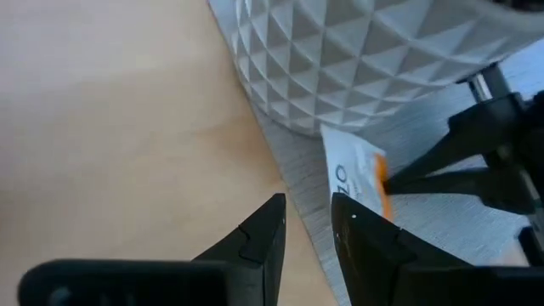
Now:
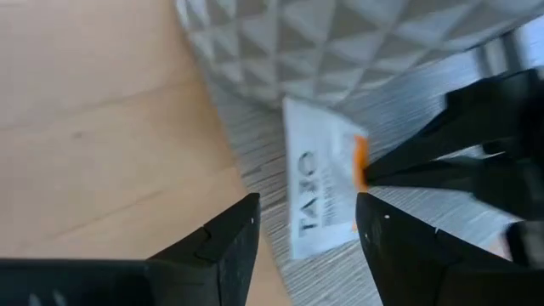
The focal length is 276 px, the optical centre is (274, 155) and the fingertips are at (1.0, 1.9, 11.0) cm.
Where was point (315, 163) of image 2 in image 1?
[346, 174]
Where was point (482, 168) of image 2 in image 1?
[483, 175]
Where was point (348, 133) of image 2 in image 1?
[370, 151]
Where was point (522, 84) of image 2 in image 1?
[507, 105]
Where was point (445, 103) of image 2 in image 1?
[448, 125]
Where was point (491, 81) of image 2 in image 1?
[482, 104]
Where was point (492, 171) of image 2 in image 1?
[491, 175]
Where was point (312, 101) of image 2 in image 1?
[341, 127]
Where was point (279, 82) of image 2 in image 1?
[313, 114]
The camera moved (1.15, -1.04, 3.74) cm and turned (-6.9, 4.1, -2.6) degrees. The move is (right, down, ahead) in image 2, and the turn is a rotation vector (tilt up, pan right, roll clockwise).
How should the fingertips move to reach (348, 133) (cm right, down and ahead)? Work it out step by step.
In image 1: (370, 151)
Lens distortion: small
Corrected for the turn = (370, 151) rotated by (6.9, -4.1, 2.6) degrees = (350, 122)
Disparity in y = 122 - 133 = -11 px
Pixels from centre = 122 - 155 = -33 px
Depth = (focal length × move down - pixels from centre × move ahead) / disparity = (276 × (-1.04) - (-33) × 3.74) / (-11) = (-287.04 - (-123.42)) / (-11) = -163.62 / (-11) = 14.9 cm
Right of the camera = (x - centre x) × depth / focal length = (348 - 274) × 14.9 / 276 = 4.0 cm
Down from the camera = (y - centre y) × depth / focal length = (133 - 155) × 14.9 / 276 = -1.2 cm
From the fingertips = (right, down, depth) - fingertips = (4.0, -1.2, 14.9) - (1.0, 1.9, 11.0) = (3.0, -3.1, 3.9) cm
Is that point where the fingertips would close? no
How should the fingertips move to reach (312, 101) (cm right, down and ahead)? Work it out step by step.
In image 1: (341, 127)
Lens distortion: small
Corrected for the turn = (341, 127) rotated by (6.9, -4.1, 2.6) degrees = (323, 96)
Disparity in x = 323 - 312 = 11 px
Pixels from centre = 323 - 274 = 49 px
Depth = (focal length × move right - pixels from centre × move ahead) / disparity = (276 × 1.15 - 49 × 3.74) / 11 = (317.4 - 183.26) / 11 = 134.14 / 11 = 12.2 cm
Right of the camera = (x - centre x) × depth / focal length = (312 - 274) × 12.2 / 276 = 1.7 cm
Down from the camera = (y - centre y) × depth / focal length = (101 - 155) × 12.2 / 276 = -2.4 cm
From the fingertips = (right, down, depth) - fingertips = (1.7, -2.4, 12.2) - (1.0, 1.9, 11.0) = (0.7, -4.3, 1.2) cm
Is that point where the fingertips would close? no
